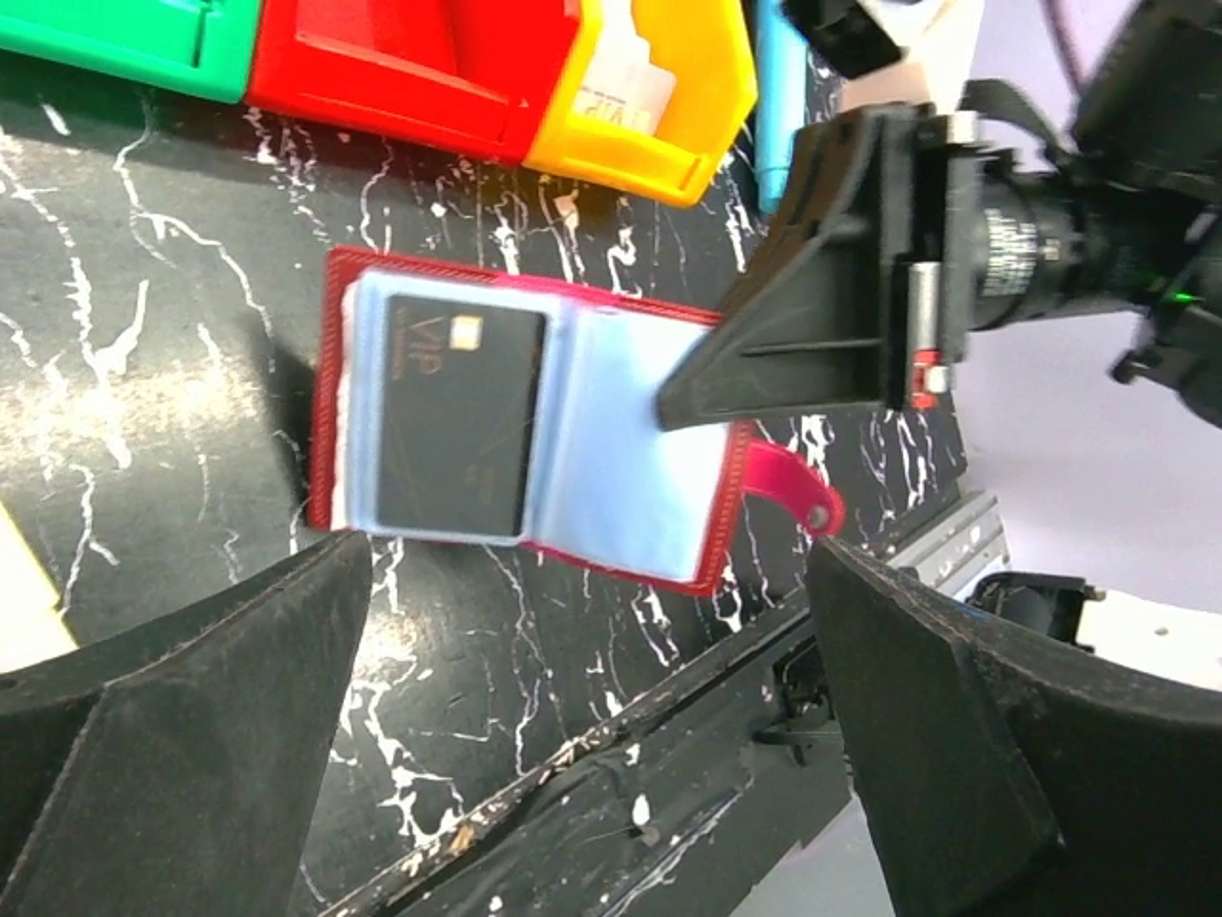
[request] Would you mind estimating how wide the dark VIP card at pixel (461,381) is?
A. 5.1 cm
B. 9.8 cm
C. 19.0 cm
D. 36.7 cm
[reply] A
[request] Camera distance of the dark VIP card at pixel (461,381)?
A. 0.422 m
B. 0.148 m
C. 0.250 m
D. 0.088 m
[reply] C
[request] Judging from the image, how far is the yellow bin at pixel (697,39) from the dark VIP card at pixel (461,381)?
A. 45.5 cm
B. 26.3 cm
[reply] B
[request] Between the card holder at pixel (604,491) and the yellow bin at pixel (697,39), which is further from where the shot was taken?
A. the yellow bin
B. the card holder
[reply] A
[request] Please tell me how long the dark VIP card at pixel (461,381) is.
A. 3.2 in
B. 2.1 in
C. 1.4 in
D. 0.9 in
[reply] A
